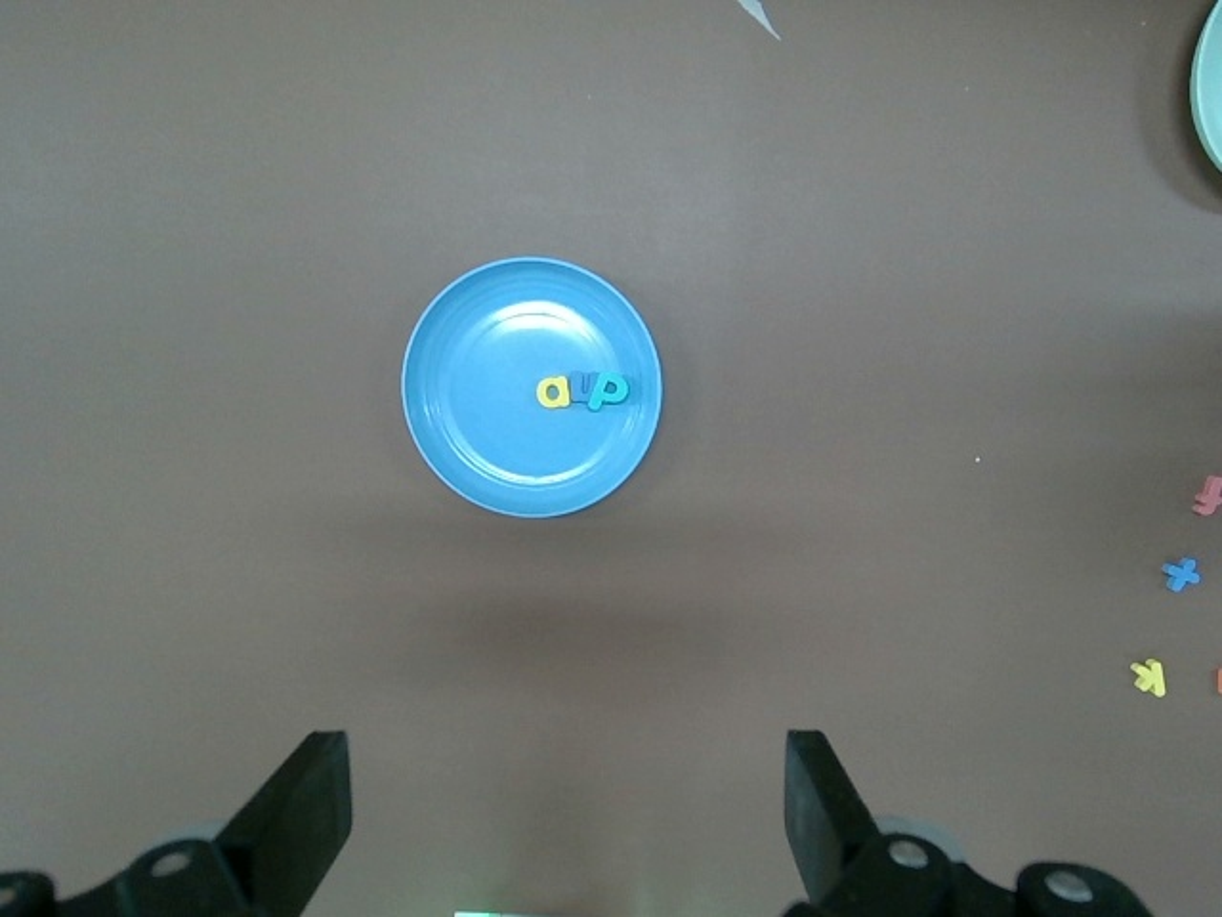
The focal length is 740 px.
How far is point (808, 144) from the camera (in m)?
0.562
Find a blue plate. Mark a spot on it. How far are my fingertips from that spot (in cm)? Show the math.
Where the fingertips would meet: at (570, 746), depth ≈ 16.4 cm
Blue plate: at (478, 421), depth ≈ 58.2 cm
Ahead = object depth - fingertip depth = 58.2 - 16.4 = 41.8 cm
Right of the fingertips ≈ -9.9 cm
Down from the fingertips ≈ -9.8 cm
Total distance = √(ahead² + right² + down²) = √(41.8² + (-9.9)² + (-9.8)²) = 44.1 cm
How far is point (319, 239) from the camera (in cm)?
56.4
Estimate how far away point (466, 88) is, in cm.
54.9
